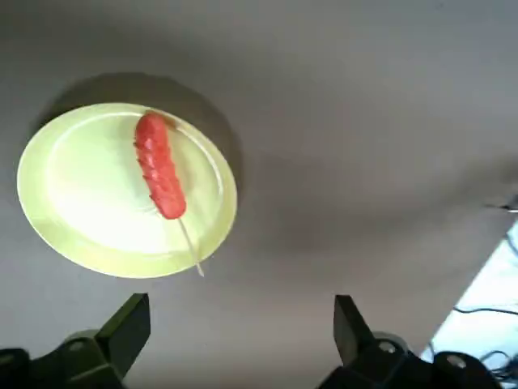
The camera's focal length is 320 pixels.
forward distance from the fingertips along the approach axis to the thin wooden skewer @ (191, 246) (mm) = 174
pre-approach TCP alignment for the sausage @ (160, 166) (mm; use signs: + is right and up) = (-74, +64)
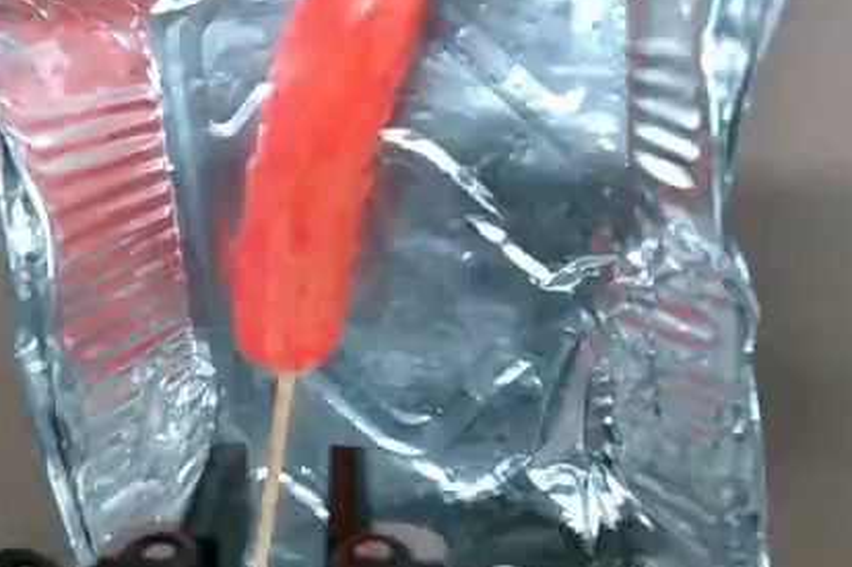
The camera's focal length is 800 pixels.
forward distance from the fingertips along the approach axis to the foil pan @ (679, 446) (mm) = 10
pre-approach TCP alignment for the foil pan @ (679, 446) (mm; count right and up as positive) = (+80, +5)
